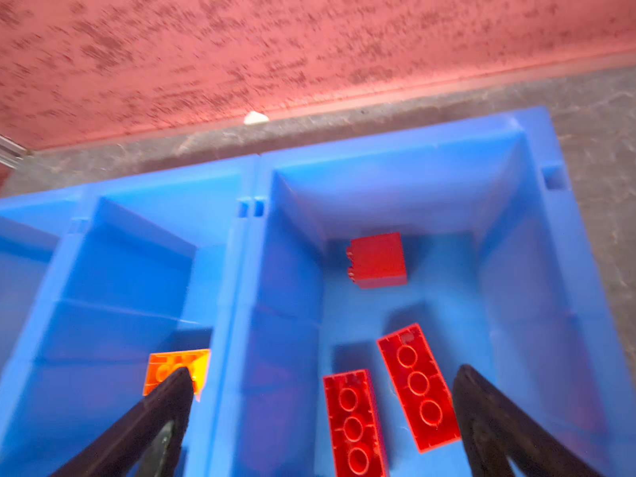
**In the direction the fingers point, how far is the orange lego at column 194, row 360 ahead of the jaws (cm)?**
9.5 centimetres

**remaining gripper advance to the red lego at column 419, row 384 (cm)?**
4.5 centimetres

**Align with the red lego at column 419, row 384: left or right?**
right

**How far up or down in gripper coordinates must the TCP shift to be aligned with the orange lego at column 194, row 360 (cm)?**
10.4 centimetres down

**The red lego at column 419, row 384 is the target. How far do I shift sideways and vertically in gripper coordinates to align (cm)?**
6.4 centimetres right / 6.5 centimetres down

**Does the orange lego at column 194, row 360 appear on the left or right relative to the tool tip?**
left

